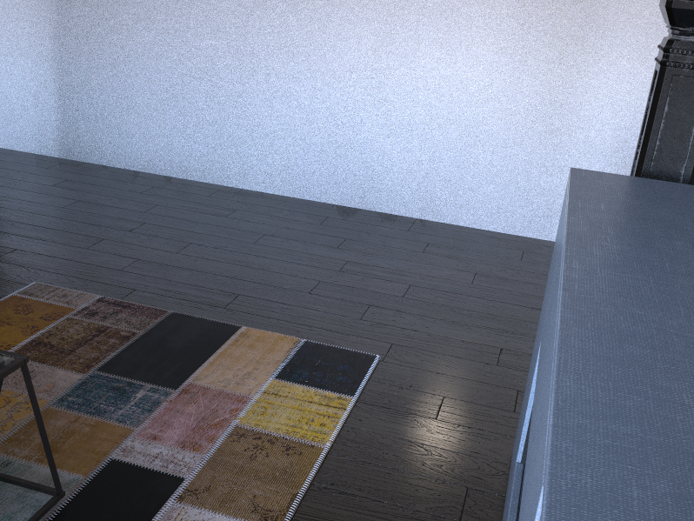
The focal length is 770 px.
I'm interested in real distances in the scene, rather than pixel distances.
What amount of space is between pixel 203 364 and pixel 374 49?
7.35 ft

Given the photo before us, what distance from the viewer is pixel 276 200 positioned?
174 inches

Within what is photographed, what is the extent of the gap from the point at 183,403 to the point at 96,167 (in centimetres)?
283

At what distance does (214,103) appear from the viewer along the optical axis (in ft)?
14.6

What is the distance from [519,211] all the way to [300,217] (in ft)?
3.87

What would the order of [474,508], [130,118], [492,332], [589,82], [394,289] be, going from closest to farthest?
1. [474,508]
2. [492,332]
3. [394,289]
4. [589,82]
5. [130,118]

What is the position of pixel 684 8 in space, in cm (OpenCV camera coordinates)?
(82, -61, 191)

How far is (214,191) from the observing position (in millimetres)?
4464

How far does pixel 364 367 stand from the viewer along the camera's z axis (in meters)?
2.61

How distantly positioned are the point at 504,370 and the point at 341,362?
58 cm

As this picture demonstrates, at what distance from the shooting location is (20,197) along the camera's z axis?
404cm

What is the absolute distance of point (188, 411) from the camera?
2250mm

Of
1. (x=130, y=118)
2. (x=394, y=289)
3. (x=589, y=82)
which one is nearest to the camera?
(x=394, y=289)

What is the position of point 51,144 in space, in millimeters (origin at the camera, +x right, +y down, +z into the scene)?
(-1851, -724, 4846)

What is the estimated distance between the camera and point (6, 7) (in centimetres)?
463

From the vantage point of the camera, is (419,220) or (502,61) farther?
(419,220)

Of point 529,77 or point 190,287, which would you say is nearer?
point 190,287

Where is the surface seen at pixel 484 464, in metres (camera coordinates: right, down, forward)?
(0.39, 0.57, 2.15)

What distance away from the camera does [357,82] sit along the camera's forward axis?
419cm

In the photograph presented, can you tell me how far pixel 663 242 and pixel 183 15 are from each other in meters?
3.55

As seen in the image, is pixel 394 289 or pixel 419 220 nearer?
pixel 394 289

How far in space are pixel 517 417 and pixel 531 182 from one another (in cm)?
196

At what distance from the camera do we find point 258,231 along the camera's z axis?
387 cm
